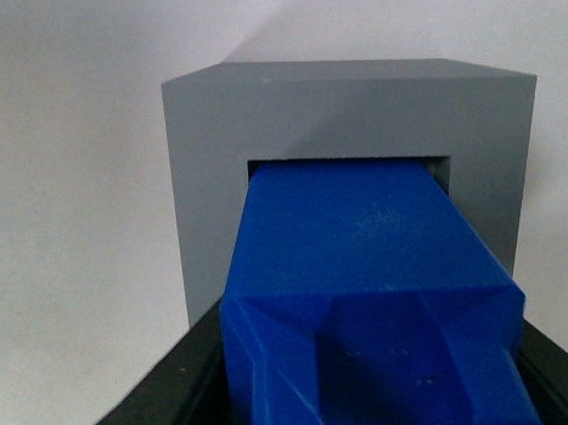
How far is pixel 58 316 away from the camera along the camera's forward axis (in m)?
0.228

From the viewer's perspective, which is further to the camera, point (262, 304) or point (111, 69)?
point (111, 69)

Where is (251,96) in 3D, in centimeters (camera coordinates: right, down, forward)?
(-0.7, -2.6, 10.9)

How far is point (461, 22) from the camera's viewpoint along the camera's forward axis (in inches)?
7.37

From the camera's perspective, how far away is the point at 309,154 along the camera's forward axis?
0.113 m

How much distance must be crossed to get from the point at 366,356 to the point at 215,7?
160 millimetres

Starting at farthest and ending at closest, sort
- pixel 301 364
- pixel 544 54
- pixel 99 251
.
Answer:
pixel 99 251 → pixel 544 54 → pixel 301 364

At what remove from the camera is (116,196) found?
0.210 m

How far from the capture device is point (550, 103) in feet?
0.644

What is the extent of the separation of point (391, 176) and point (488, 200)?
29mm

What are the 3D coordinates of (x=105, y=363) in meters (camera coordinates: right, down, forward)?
(-0.084, 0.072, 0.237)

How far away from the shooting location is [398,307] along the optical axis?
2.63 inches

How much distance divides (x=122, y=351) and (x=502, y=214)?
0.612 ft

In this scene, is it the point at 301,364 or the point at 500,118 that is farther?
the point at 500,118

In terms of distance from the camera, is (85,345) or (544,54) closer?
(544,54)

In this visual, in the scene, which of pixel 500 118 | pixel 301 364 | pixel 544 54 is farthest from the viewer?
pixel 544 54

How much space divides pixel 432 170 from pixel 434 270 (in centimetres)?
5.6

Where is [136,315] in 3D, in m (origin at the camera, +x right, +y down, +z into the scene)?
(-0.067, 0.047, 0.228)

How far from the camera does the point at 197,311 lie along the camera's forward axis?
13.4 cm

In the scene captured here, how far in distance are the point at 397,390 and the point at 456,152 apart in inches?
2.48

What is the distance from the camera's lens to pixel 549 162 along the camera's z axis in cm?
20.4

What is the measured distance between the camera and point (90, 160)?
0.205m
